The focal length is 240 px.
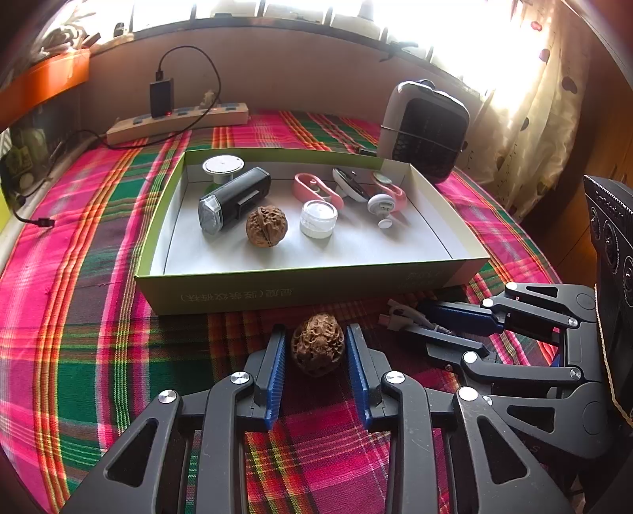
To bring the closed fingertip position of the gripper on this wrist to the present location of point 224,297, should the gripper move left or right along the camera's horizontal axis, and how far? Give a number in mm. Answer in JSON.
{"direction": "left", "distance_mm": 46}

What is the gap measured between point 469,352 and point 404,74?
61.9 cm

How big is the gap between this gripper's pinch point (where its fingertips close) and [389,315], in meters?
0.047

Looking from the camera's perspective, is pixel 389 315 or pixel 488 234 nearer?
pixel 389 315

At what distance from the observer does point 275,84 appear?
1.291 feet

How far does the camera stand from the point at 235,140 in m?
0.287

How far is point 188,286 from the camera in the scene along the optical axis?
10.4 centimetres

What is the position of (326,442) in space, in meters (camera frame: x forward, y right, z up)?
(0.096, 0.005, -0.083)

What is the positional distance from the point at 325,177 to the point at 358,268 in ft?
0.483

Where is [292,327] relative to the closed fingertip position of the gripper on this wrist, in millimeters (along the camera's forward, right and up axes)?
(3, -13, 2)

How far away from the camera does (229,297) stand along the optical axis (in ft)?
0.389

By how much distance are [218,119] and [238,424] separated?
409mm

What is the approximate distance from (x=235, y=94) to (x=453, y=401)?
55.4cm

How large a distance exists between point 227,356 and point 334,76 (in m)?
0.555

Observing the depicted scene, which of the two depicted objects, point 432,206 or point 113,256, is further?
point 432,206

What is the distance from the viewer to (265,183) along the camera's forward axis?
0.186m

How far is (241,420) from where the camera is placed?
6.4cm

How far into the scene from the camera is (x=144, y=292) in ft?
0.325

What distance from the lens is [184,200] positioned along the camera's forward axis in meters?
0.184

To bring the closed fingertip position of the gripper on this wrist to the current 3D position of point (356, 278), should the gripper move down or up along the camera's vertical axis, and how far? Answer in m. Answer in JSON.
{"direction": "up", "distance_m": 0.030}

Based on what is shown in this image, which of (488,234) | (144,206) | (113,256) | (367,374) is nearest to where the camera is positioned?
(367,374)

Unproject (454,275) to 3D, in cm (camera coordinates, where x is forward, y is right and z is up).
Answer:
(16.4, 10.5, -0.5)

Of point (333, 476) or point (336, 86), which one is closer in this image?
point (333, 476)

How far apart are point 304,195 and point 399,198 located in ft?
0.300

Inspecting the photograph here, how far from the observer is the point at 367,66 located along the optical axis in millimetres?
396

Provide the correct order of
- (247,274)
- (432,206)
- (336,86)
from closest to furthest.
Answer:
(247,274) → (432,206) → (336,86)

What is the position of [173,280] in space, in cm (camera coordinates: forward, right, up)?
(9.8, -6.5, -0.5)
